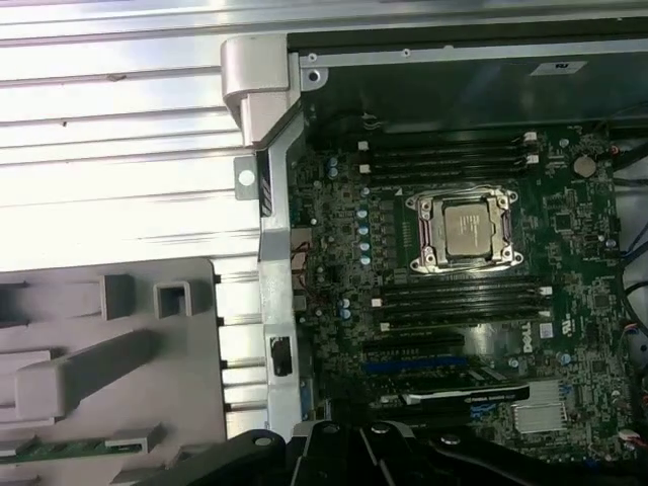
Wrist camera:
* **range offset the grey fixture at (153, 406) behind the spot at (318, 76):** 5.8 inches
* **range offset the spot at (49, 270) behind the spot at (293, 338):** 6.3 inches
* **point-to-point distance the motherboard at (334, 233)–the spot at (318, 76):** 6.5 inches
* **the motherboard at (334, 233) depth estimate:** 14.1 inches
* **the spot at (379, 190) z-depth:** 14.2 inches
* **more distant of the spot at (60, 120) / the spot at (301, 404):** the spot at (60, 120)
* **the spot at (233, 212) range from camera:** 14.8 inches
